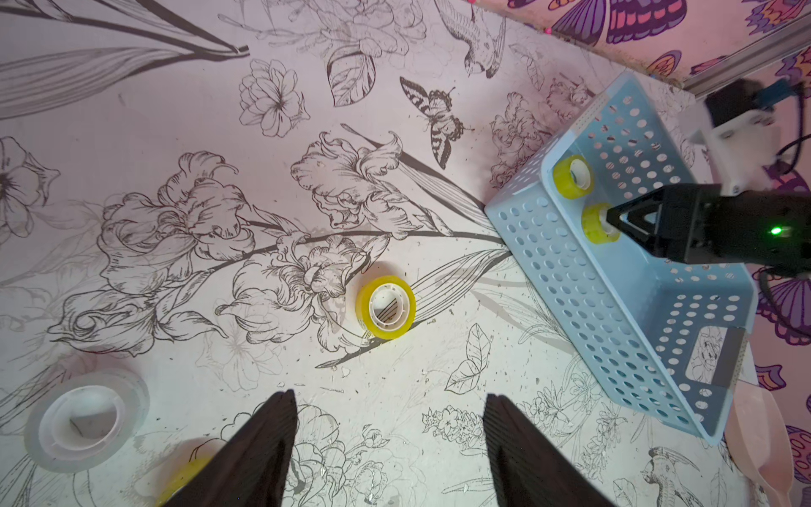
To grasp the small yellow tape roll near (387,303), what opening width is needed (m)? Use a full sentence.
The small yellow tape roll near (387,303) has a width of 0.048 m.
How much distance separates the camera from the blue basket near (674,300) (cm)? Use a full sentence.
The distance from the camera to the blue basket near (674,300) is 36.5 cm.
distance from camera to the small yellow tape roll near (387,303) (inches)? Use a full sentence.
From where the picture was taken, the small yellow tape roll near (387,303) is about 9.7 in away.
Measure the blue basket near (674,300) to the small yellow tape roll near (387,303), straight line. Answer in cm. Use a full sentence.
The segment joining the blue basket near (674,300) and the small yellow tape roll near (387,303) has a length of 38.7 cm.
